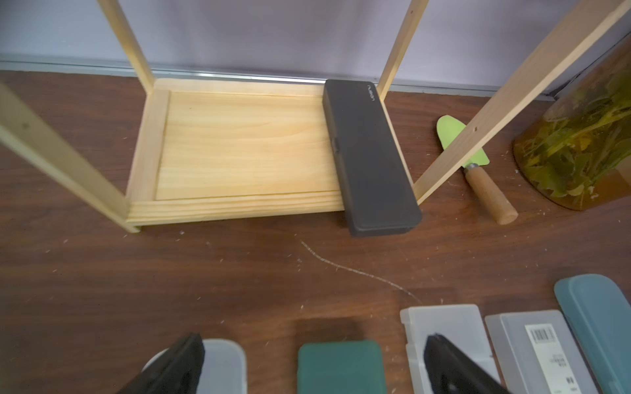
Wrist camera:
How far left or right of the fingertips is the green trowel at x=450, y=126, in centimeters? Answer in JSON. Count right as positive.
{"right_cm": 21}
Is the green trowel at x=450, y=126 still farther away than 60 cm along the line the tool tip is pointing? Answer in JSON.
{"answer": false}
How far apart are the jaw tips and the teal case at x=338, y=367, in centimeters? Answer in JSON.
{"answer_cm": 10}
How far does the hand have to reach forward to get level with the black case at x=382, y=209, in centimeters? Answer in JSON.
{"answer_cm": 13}
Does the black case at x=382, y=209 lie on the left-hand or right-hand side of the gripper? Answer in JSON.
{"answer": "right"}
